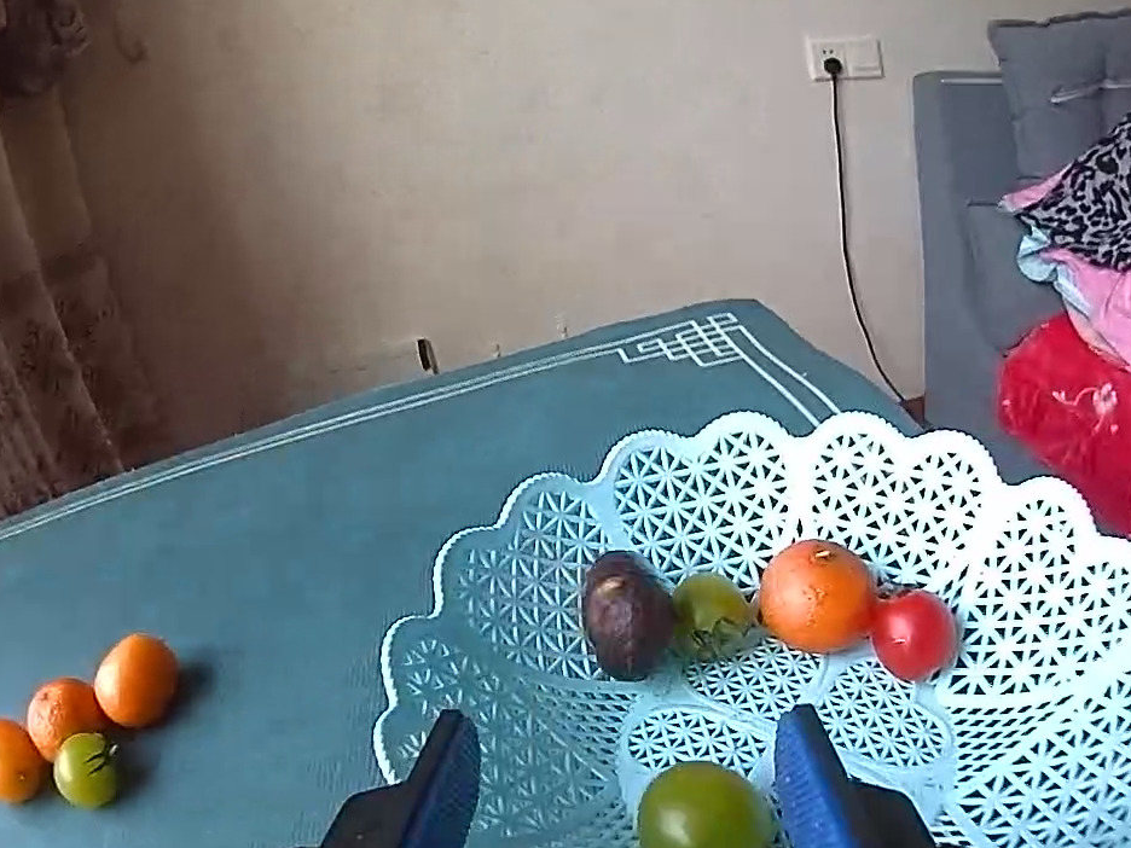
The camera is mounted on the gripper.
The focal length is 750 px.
Pulling a blind down over this picture from the top, which disappears first: the green tomato at (87, 760) or the orange fruit at (818, 596)? the orange fruit
If I put my fingers on the left side of the green tomato at (87, 760), from the camera's view, are they between the green tomato at (87, 760) and the orange fruit at (818, 596)? no
In the camera image, which one lacks the other on its right side: the orange fruit at (818, 596) or the green tomato at (87, 760)? the orange fruit
